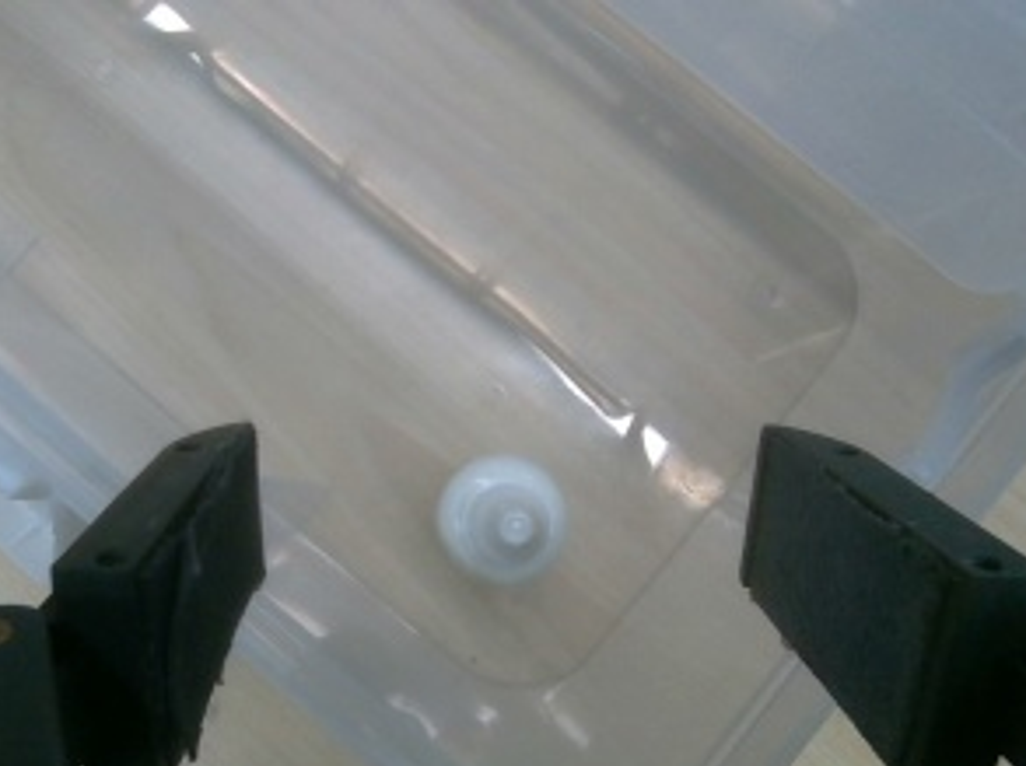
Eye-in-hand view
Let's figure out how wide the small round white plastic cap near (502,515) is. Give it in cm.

Probably around 3.8 cm.

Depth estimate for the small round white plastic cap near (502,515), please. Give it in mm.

That's 231 mm.

